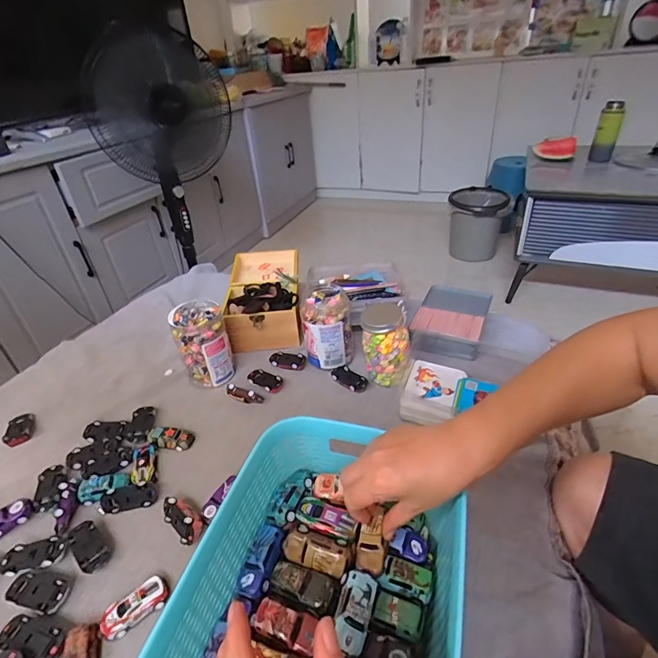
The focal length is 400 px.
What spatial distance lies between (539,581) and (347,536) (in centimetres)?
22.1

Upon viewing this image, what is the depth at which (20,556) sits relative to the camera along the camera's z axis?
1.487ft

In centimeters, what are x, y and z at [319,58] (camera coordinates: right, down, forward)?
(-5.9, -163.4, 241.3)

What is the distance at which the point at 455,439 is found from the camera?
34.7 cm

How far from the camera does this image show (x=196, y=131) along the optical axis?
5.912 ft

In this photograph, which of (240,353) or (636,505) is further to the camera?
(240,353)

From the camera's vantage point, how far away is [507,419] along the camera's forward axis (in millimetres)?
342

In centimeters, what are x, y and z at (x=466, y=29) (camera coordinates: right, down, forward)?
(73.2, -158.9, 212.7)

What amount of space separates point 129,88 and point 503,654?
164.6 cm

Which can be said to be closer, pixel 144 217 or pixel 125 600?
pixel 125 600

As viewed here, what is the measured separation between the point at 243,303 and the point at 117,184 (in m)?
0.934

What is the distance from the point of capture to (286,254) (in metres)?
0.909

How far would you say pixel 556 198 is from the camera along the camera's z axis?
4.502 feet

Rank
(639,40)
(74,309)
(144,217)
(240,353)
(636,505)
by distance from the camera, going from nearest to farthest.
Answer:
(636,505) < (240,353) < (74,309) < (144,217) < (639,40)

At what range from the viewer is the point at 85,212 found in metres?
1.329

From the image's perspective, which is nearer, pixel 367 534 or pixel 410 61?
pixel 367 534

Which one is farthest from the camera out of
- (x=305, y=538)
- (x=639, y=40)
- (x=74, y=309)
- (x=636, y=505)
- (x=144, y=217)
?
(x=639, y=40)

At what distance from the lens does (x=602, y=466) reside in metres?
0.455

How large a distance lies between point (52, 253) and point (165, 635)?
1286 millimetres

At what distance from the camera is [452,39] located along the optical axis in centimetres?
217.4

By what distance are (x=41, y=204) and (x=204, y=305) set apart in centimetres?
90.8

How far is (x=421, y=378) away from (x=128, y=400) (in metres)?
0.470

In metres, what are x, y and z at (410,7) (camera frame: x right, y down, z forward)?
(0.416, -1.632, 2.029)
